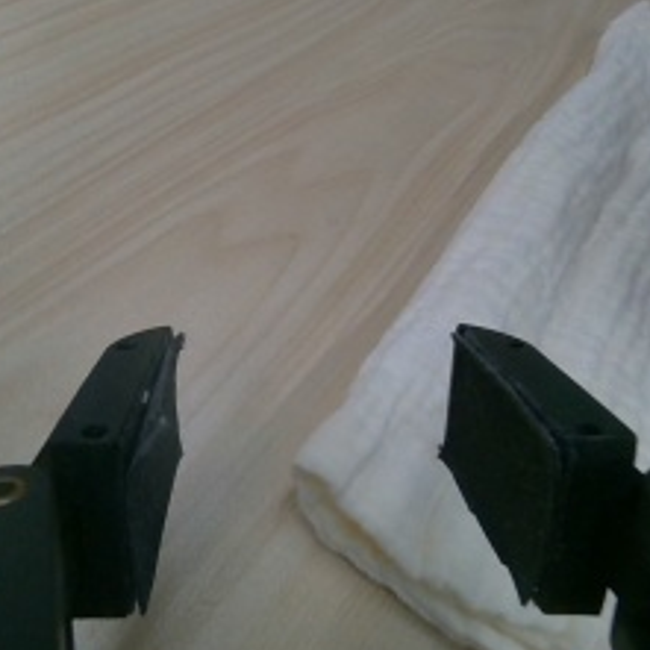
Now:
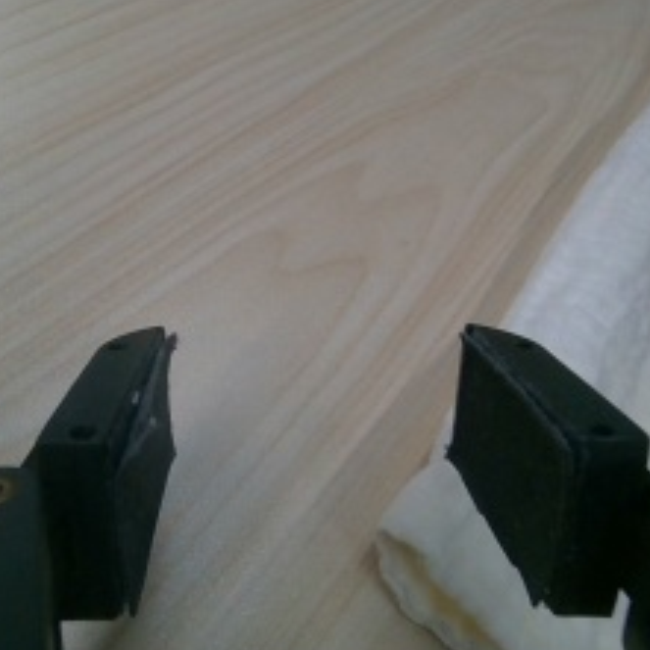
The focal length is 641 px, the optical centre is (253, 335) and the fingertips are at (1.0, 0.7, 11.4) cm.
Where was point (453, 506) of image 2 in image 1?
[360, 441]
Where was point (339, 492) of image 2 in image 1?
[265, 440]
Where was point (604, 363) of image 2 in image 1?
[507, 320]
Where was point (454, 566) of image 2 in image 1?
[358, 493]
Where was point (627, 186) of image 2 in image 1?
[538, 165]
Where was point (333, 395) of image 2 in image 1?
[263, 356]
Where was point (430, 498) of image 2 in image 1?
[340, 435]
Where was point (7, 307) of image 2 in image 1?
out of view
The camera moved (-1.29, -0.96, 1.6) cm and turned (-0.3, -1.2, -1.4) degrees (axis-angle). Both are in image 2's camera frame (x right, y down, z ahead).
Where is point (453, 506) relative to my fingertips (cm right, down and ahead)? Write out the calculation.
Same point in image 1: (360, 441)
Lens distortion: small
Without the rotation = (360, 441) rotated by (0.3, 1.2, 1.4) degrees = (371, 441)
Parallax in x = 371 − 453 = -82 px
Pixels from centre = 371 − 253 = 118 px
Depth = (focal length × move right − pixels from centre × move ahead) ÷ parallax = (641 × (-1.29) − 118 × 1.6) ÷ (-82) = (-826.89 − 188.8) ÷ (-82) = -1015.69 ÷ (-82) = 12.4 cm
Right of the camera = (x − centre x) × depth ÷ focal length = (453 − 253) × 12.4 ÷ 641 = 3.9 cm
Down from the camera = (y − centre y) × depth ÷ focal length = (506 − 335) × 12.4 ÷ 641 = 3.3 cm
From the fingertips = (right, down, depth) − fingertips = (3.9, 3.3, 12.4) − (1.0, 0.7, 11.4) = (2.9, 2.6, 1.0) cm
Between the fingers? no
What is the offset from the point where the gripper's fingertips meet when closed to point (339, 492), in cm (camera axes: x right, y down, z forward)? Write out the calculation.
Same point in image 1: (265, 440)
Lens distortion: small
Without the rotation = (265, 440) rotated by (0.3, 1.2, 1.4) degrees = (276, 437)
Parallax in x = 276 − 339 = -63 px
Pixels from centre = 276 − 253 = 23 px
Depth = (focal length × move right − pixels from centre × move ahead) ÷ parallax = (641 × (-1.29) − 23 × 1.6) ÷ (-63) = (-826.89 − 36.8) ÷ (-63) = -863.69 ÷ (-63) = 13.7 cm
Right of the camera = (x − centre x) × depth ÷ focal length = (339 − 253) × 13.7 ÷ 641 = 1.8 cm
Down from the camera = (y − centre y) × depth ÷ focal length = (492 − 335) × 13.7 ÷ 641 = 3.4 cm
From the fingertips = (right, down, depth) − fingertips = (1.8, 3.4, 13.7) − (1.0, 0.7, 11.4) = (0.8, 2.7, 2.3) cm
Between the fingers? no
